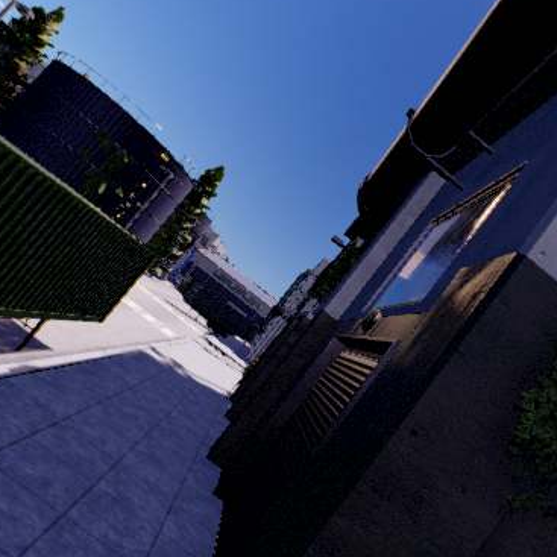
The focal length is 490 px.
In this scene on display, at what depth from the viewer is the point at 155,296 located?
4820cm

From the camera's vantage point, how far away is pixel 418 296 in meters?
7.52

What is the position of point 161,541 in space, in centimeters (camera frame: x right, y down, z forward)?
(-177, 406, 733)

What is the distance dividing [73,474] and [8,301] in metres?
3.14

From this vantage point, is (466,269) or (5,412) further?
(5,412)

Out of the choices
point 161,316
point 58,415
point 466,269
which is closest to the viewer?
point 466,269

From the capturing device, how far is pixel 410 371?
3.34 meters

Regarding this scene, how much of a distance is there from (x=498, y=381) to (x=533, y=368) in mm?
257

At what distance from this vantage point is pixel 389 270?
11.1 meters

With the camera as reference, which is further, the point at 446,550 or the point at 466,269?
the point at 466,269

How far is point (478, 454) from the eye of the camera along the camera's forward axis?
116 inches

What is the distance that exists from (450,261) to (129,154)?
1902 inches

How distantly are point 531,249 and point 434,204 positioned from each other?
31.3 ft

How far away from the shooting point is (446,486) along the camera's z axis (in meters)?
2.92

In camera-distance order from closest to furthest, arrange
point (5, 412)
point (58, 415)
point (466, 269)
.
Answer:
point (466, 269) → point (5, 412) → point (58, 415)

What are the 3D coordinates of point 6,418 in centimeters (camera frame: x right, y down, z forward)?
(-416, 220, 772)

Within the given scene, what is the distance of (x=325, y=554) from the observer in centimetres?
285

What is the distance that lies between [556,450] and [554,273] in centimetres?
113

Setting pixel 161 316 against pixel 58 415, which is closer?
pixel 58 415

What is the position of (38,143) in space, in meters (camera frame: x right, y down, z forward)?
(-22.35, -12.44, 49.15)

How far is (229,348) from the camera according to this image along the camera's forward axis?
50.7 m

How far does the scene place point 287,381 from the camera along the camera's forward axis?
12800 mm

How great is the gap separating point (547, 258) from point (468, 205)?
6.13 meters
